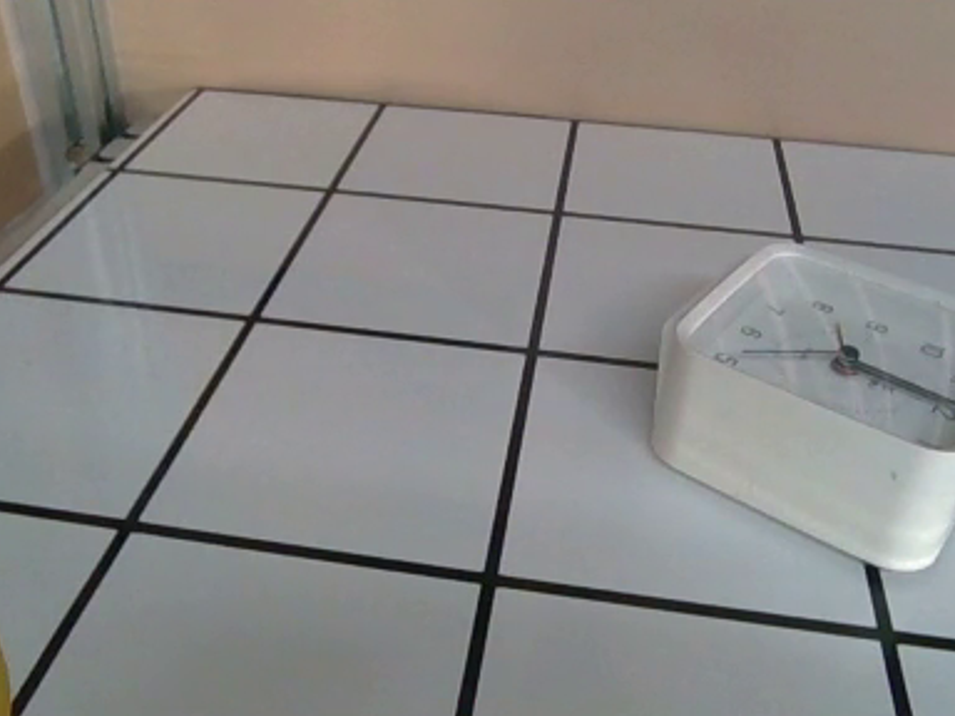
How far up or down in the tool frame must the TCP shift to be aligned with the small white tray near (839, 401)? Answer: down 2.7 inches
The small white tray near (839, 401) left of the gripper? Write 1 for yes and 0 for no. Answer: 0
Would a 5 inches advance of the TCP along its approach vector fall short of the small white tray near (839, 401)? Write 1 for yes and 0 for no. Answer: 1
